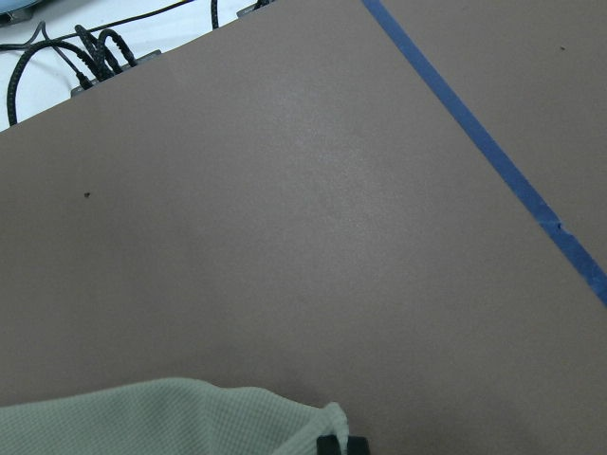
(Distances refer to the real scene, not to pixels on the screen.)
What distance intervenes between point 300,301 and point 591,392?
5.29 inches

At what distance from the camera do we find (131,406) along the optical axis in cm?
21.0

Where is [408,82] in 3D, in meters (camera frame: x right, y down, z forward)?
(0.063, -0.087, 0.265)

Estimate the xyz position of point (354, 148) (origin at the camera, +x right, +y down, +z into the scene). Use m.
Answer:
(0.028, -0.045, 0.252)

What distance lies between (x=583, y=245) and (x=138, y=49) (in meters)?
0.43

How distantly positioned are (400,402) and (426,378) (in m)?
0.02

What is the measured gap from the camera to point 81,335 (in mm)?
228

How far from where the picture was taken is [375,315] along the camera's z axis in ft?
0.70

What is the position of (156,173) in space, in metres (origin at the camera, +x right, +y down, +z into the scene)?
(-0.088, -0.031, 0.262)

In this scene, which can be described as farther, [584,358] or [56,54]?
[56,54]

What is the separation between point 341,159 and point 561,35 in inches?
6.17

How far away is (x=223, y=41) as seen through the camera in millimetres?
298

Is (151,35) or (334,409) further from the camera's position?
(151,35)

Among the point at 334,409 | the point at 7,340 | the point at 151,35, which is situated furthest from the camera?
the point at 151,35

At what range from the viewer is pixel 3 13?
0.47 meters

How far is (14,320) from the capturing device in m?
0.24

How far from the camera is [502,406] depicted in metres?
0.19

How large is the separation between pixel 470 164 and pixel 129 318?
19.9cm

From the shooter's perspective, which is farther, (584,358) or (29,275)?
(29,275)

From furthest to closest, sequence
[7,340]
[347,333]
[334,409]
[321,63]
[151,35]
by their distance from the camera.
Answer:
[151,35] > [321,63] > [7,340] > [347,333] > [334,409]

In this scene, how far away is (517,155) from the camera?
237 millimetres

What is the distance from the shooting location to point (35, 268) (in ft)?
0.81

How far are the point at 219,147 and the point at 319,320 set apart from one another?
0.397ft
